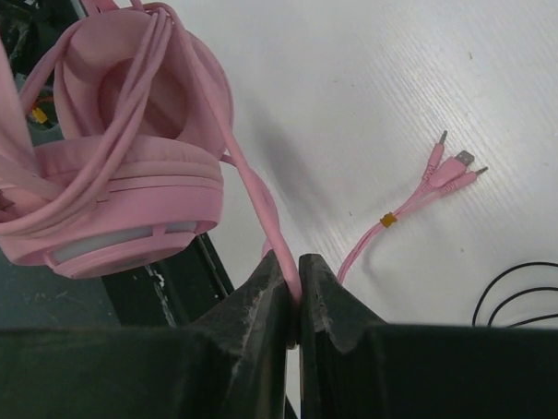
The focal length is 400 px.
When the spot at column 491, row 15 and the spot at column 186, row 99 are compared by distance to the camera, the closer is the spot at column 186, row 99.
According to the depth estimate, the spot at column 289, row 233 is 39 cm from the camera.
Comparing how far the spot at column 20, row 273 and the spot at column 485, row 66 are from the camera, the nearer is the spot at column 485, row 66.
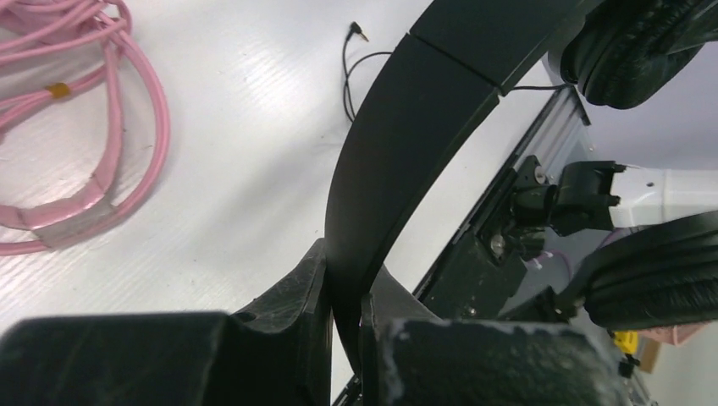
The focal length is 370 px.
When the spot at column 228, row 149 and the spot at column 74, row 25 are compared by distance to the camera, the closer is the spot at column 74, row 25.
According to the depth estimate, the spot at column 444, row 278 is 48 cm from the camera.
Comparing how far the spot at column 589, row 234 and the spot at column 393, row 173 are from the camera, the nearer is the spot at column 393, row 173.
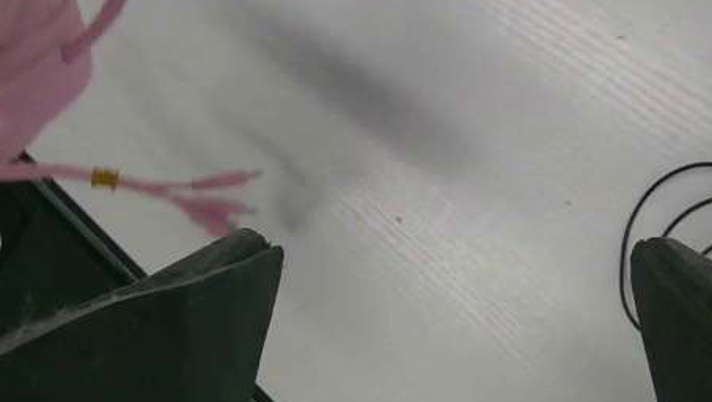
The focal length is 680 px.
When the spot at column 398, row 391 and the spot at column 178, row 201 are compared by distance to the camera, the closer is the spot at column 398, row 391.
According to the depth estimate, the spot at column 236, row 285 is 13 cm from the camera.
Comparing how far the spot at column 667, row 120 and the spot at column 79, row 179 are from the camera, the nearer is the spot at column 667, row 120.
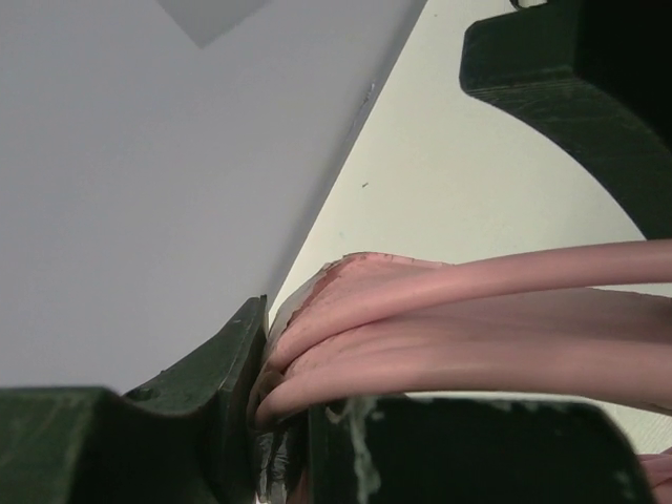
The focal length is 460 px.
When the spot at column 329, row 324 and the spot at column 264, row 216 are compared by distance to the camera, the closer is the spot at column 329, row 324.
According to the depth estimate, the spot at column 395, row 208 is 66 cm from the camera.
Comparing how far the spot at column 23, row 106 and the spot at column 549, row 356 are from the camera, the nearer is the spot at column 549, row 356.
